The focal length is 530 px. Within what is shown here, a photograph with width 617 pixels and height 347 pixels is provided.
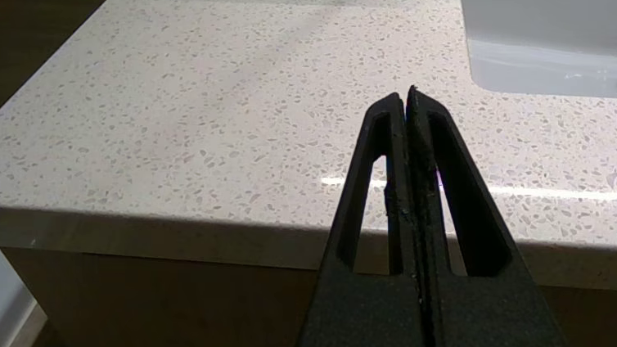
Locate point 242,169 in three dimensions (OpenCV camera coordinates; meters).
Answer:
(-0.038, -0.002, 0.320)

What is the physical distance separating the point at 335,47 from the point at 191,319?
224 mm

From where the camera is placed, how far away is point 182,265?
340 millimetres

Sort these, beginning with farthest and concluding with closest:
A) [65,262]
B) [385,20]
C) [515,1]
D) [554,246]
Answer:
1. [515,1]
2. [385,20]
3. [65,262]
4. [554,246]

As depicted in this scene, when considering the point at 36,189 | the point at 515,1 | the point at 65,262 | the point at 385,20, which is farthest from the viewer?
the point at 515,1

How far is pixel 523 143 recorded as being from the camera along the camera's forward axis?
0.317m

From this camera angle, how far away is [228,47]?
41.6 centimetres

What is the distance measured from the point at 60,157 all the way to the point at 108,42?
13.3 centimetres

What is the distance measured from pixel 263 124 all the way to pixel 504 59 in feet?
1.293

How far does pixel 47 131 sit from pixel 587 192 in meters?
0.331

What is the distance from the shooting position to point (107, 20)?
1.493ft

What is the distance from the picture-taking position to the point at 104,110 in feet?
1.210

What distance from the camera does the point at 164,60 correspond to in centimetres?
40.7

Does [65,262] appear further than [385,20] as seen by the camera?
No

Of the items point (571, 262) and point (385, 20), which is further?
point (385, 20)

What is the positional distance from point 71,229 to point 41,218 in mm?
17

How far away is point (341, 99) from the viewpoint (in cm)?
36.0

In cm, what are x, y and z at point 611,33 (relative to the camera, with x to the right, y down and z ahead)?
(36.5, -16.8, 60.2)

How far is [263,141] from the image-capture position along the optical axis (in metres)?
0.335

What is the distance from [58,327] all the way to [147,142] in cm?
18.6

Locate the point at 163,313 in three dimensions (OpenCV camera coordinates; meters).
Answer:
(-0.099, 0.097, 0.389)

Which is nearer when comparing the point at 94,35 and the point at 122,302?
the point at 122,302

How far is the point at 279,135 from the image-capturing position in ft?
1.113
